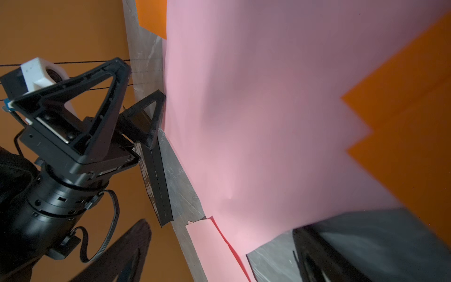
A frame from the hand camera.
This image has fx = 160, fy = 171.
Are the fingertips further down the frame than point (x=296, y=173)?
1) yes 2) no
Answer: 1
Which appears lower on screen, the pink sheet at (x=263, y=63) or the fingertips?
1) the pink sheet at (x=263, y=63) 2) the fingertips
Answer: 2
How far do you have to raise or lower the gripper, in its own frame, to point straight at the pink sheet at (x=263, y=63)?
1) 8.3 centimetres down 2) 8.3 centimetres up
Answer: 2
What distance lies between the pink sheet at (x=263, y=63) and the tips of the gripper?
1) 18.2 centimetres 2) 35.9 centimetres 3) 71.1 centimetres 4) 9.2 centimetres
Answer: 4
